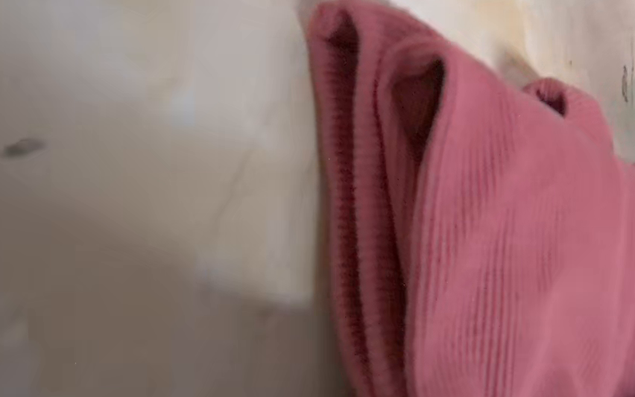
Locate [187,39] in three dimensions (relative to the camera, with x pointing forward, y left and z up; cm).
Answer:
(8.9, 2.0, 2.4)

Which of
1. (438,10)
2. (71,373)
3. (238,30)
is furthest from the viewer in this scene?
(438,10)

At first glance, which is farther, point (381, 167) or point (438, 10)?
point (438, 10)

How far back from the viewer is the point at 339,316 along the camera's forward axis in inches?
3.92

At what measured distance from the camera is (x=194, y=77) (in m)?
0.09

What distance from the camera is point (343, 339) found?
0.323 ft

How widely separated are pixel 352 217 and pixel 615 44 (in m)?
0.24

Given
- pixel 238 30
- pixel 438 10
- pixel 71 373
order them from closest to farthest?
pixel 71 373 → pixel 238 30 → pixel 438 10

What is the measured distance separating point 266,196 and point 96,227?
0.090 ft

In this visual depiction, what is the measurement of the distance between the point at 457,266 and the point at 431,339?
0.044 ft

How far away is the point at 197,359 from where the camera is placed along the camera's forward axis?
84 mm

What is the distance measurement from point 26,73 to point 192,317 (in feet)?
0.12

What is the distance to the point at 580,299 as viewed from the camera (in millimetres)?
108

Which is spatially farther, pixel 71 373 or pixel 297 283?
pixel 297 283

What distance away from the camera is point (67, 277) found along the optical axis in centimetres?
7.5

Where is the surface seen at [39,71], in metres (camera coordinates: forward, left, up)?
(0.076, 0.034, 0.015)

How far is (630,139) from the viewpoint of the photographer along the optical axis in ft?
0.85

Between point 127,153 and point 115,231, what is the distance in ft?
0.04

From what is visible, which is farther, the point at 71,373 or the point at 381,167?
the point at 381,167

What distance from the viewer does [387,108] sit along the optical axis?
0.10 meters

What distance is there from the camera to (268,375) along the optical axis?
0.09m

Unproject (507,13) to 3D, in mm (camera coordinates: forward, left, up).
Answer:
(169, -68, 62)
